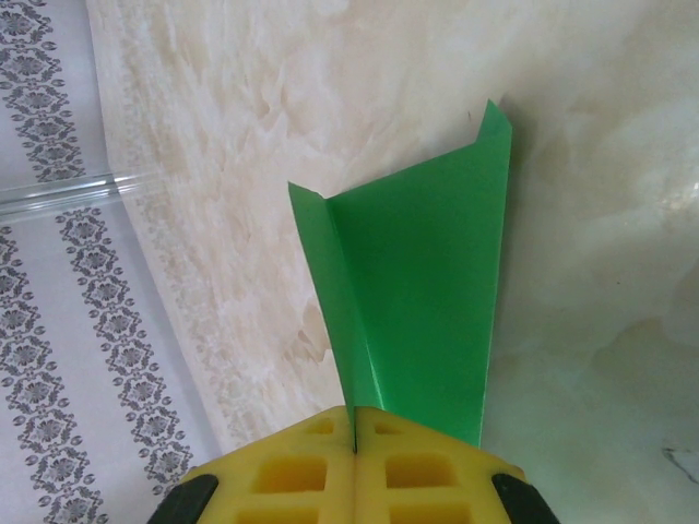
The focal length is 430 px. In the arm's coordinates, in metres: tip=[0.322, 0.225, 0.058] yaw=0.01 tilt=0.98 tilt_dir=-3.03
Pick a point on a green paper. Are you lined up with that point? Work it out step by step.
Green paper: pixel (401, 248)
Spot straight below the gripper: (486, 351)
Offset right in the picture ≈ -0.030 m
Offset up in the picture ≈ 0.019 m
Picture right, in the arm's axes = (cos(yaw), sin(yaw)) = (cos(0.01), sin(0.01)) = (1.000, 0.010)
Picture up, in the arm's axes = (-sin(yaw), cos(yaw)) = (-0.010, 1.000)
Move = offset right * picture right + offset up * picture up = -0.030 * (1.000, 0.010) + 0.019 * (-0.010, 1.000) = (-0.030, 0.019) m
Goal = tip + move = (0.322, 0.225) + (-0.030, 0.019) = (0.292, 0.244) m
Distance to move = sqrt((-0.030)^2 + 0.019^2) = 0.036 m
Lined up (within 0.02 m)? 0.036 >= 0.02, so no
